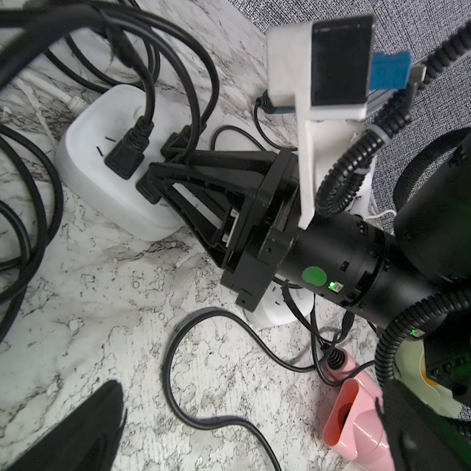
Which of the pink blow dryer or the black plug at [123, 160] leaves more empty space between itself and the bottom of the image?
the black plug

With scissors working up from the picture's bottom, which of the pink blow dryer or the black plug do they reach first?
the pink blow dryer

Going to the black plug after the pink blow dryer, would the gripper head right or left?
left

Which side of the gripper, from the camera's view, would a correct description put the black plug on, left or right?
left

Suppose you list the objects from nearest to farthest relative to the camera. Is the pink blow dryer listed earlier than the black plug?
no

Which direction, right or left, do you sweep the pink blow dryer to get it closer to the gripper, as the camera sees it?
left

